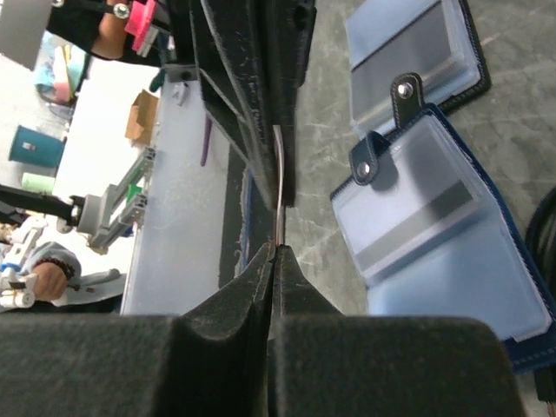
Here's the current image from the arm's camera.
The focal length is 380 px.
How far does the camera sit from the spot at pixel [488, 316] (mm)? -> 166 mm
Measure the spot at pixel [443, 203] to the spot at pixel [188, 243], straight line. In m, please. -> 0.421 m
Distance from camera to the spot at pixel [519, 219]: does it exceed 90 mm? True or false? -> True
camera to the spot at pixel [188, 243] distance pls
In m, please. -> 0.560 m
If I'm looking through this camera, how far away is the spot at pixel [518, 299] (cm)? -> 15.9 cm
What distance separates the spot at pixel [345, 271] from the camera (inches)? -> 11.1 in
